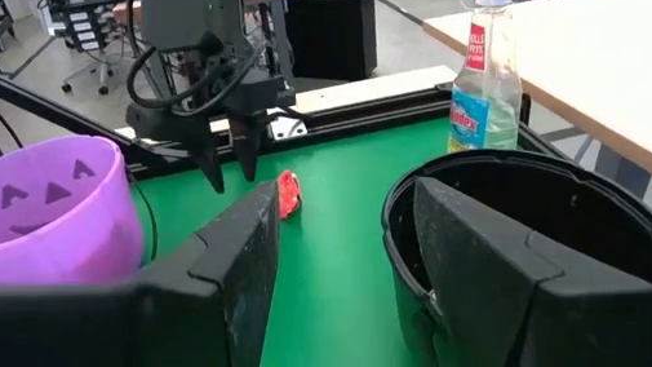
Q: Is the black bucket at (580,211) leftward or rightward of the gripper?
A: Right
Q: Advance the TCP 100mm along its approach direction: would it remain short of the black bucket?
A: Yes
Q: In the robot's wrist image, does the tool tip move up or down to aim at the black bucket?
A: Down
